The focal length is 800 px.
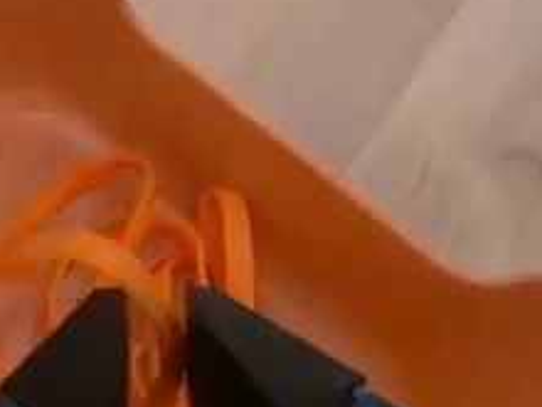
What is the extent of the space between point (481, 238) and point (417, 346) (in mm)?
51

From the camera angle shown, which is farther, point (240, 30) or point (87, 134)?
point (240, 30)

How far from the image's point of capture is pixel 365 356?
199 mm

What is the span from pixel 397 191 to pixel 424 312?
0.164 ft

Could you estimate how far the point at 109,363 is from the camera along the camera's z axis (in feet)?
0.26

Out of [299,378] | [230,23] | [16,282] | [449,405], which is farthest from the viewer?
[230,23]

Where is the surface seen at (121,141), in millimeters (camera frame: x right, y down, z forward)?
(-36, -15, 189)

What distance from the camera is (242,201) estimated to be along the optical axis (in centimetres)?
18.5

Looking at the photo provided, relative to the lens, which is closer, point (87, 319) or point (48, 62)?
point (87, 319)

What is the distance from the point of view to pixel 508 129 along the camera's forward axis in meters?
0.25

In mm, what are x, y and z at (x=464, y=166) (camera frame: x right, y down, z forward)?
(51, -10, 238)

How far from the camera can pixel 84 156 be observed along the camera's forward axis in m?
0.19

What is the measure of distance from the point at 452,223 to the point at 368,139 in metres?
0.03

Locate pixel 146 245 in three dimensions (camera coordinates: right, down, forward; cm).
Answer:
(-2.9, 1.0, 18.2)

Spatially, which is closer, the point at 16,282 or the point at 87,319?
the point at 87,319

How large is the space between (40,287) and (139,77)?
0.05 meters

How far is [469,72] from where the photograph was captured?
0.25 m

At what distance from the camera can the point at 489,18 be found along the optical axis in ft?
0.87

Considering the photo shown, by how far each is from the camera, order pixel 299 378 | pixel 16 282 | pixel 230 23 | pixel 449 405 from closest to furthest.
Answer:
pixel 299 378 < pixel 16 282 < pixel 449 405 < pixel 230 23

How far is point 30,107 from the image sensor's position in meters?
0.19

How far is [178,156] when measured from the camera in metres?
0.19
